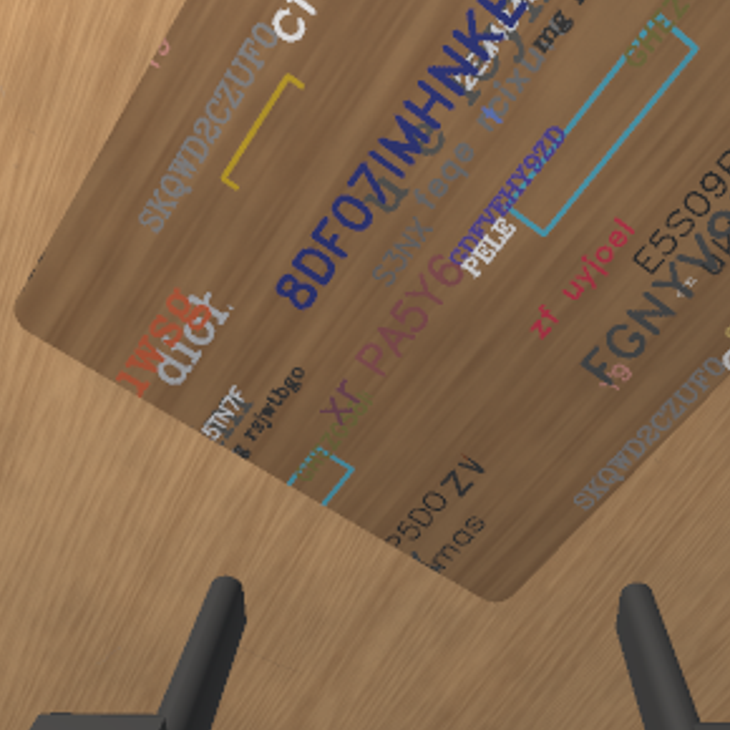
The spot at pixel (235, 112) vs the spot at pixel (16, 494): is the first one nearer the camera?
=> Yes
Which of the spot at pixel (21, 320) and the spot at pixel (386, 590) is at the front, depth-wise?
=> spot at pixel (21, 320)
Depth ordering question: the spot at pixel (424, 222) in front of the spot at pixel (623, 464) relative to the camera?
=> Yes
